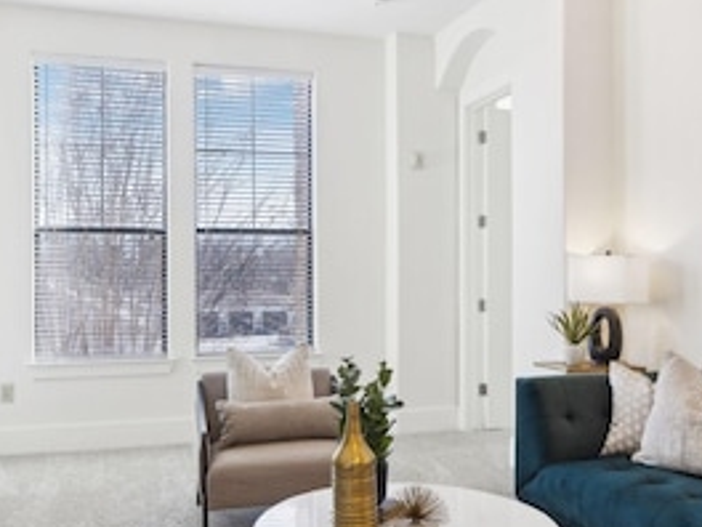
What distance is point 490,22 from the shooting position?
5.21m

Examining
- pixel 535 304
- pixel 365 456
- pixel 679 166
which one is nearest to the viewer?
pixel 365 456

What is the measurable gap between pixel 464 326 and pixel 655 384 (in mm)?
2642

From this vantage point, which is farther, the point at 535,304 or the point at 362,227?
the point at 362,227

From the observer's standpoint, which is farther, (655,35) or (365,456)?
(655,35)

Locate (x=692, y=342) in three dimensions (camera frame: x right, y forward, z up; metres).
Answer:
(1.70, 3.80, -0.39)

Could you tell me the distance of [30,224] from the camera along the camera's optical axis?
207 inches

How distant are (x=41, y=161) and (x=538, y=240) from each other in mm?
3386

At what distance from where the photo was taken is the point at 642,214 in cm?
418

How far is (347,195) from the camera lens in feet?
19.5

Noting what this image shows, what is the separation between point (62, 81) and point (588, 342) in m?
3.89

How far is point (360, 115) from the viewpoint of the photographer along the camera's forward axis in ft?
19.7

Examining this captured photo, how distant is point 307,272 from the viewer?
5.87 meters

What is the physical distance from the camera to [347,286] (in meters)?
5.94

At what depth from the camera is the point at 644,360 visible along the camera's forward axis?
4.11 metres

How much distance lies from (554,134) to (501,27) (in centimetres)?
108

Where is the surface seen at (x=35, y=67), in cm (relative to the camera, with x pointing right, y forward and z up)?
(-216, 531, 133)

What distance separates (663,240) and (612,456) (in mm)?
1287

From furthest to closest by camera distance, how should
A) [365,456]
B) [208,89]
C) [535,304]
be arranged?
[208,89]
[535,304]
[365,456]

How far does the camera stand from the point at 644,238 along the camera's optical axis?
13.6 feet

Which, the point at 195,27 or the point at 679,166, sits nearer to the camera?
the point at 679,166

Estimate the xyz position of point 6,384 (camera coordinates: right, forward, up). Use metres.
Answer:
(-2.33, 5.21, -0.82)

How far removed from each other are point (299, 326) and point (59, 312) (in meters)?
1.71
